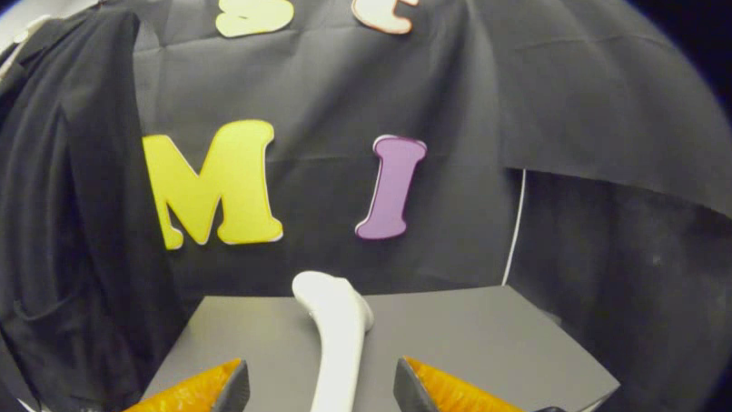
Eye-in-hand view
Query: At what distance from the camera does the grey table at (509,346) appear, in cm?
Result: 31.3 centimeters or so.
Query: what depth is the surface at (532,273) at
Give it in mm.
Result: Around 730 millimeters.
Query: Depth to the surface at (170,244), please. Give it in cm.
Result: The depth is 57.0 centimeters.
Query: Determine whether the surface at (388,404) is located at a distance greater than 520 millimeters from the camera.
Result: No.
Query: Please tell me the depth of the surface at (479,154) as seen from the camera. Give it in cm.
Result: Around 77.7 centimeters.
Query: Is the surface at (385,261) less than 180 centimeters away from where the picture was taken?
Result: Yes.
